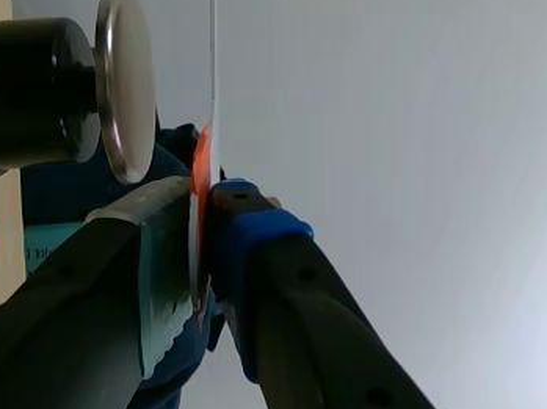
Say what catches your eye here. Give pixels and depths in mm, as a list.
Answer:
- metal cap plate (124, 85): 138 mm

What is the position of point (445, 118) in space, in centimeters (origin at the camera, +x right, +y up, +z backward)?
(28.9, 14.5, -103.0)

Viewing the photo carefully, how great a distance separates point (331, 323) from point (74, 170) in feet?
1.535

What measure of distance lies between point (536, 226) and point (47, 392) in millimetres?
1254

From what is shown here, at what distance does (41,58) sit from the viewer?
133mm

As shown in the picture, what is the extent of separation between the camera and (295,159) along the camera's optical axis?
3.500 ft

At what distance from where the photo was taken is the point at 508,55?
963mm

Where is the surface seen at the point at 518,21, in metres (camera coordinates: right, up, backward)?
(0.372, 0.279, -0.927)

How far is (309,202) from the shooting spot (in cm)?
113.7

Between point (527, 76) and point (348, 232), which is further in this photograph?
point (348, 232)

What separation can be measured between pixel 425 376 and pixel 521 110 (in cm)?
78.2

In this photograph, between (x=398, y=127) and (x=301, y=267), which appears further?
(x=398, y=127)

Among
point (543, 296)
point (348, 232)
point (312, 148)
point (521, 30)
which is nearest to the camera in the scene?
point (521, 30)

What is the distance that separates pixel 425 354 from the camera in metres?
1.478

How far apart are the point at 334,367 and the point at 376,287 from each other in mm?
1260

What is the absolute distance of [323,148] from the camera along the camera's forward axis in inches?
41.54

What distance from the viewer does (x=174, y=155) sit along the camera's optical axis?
611 millimetres

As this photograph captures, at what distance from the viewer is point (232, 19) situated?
2.938 feet
